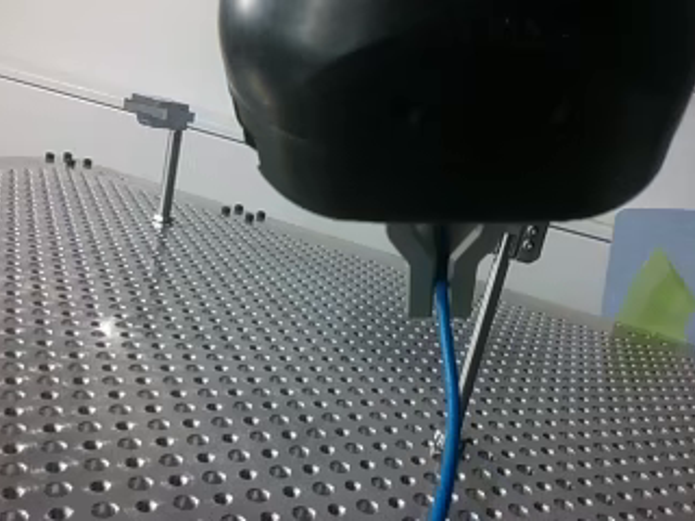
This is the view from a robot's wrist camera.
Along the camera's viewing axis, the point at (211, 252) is 58.3 centimetres out.
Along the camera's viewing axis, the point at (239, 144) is 129.0 centimetres out.
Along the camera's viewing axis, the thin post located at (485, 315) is 31.7 centimetres out.
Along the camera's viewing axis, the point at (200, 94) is 154.8 centimetres out.
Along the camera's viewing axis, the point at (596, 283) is 109.8 centimetres out.
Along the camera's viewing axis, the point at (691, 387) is 51.6 centimetres out.
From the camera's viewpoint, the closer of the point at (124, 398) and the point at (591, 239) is the point at (124, 398).
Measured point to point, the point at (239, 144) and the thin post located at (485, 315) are 104.1 centimetres apart.
